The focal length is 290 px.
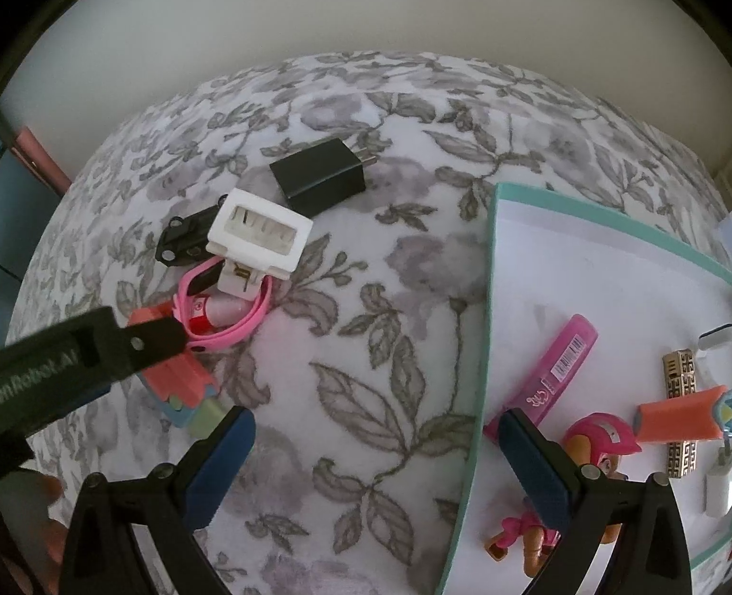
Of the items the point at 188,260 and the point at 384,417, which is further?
the point at 188,260

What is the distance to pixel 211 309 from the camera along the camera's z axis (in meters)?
0.149

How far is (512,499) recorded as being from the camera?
0.331 ft

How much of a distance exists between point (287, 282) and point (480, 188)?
0.137 metres

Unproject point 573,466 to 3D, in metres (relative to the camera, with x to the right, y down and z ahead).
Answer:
(0.061, 0.048, 0.059)

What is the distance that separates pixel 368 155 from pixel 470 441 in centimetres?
19.8

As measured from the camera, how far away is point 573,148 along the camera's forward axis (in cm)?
17.9

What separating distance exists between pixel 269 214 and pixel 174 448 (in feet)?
0.492

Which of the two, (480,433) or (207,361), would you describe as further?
(207,361)

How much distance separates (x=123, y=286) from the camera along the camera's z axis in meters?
0.194

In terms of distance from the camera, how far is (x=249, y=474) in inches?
4.93

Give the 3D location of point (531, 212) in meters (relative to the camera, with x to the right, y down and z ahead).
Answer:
(0.097, -0.052, 0.149)

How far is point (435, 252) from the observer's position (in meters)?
0.161

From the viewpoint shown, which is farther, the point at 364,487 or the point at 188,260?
the point at 188,260

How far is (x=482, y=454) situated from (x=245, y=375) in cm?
12.8

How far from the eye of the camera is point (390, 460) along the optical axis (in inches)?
4.78

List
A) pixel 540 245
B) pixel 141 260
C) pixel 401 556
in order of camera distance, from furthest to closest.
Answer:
pixel 141 260, pixel 540 245, pixel 401 556

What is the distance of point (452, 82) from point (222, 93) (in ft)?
1.073

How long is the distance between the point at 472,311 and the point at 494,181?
0.099 m

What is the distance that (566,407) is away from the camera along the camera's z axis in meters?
0.114

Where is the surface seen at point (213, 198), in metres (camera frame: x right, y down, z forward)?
(-0.126, -0.084, 0.210)

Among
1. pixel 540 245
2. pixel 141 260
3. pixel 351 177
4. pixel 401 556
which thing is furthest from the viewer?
pixel 141 260

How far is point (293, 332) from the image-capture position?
6.06 inches
